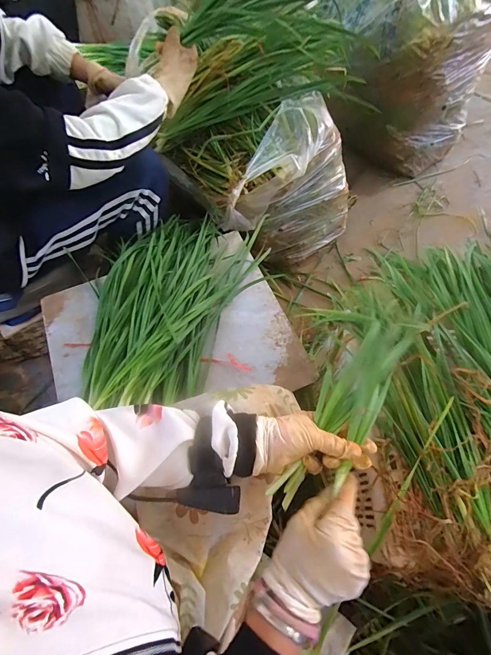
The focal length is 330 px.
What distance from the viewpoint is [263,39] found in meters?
0.765

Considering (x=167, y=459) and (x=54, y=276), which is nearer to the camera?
(x=167, y=459)

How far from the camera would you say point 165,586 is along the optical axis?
0.333 metres

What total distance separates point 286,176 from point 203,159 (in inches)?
7.94

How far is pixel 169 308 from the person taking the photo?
2.001 feet

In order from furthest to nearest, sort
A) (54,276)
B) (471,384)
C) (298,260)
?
(298,260)
(54,276)
(471,384)

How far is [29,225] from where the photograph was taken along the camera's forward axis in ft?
2.122

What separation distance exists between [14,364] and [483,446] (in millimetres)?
1095

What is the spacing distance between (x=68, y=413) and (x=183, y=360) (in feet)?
0.838

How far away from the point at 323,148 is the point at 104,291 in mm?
573

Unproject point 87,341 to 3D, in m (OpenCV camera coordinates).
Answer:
(-0.312, 0.028, 0.645)

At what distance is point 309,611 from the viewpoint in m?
0.306

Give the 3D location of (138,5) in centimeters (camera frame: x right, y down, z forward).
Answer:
(-40.5, -120.7, 128.0)

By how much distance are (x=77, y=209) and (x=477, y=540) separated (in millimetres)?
817

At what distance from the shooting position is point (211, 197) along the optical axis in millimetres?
739

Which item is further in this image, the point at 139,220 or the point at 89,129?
the point at 139,220

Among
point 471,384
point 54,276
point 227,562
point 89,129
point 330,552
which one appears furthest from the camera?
point 54,276

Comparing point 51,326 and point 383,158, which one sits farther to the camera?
point 383,158

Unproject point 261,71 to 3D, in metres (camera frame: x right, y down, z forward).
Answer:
(0.036, -0.582, 0.773)

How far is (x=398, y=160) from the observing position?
1179 mm

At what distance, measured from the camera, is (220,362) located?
619mm

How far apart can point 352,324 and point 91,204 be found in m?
0.541

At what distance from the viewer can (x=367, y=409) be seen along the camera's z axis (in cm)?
40.1
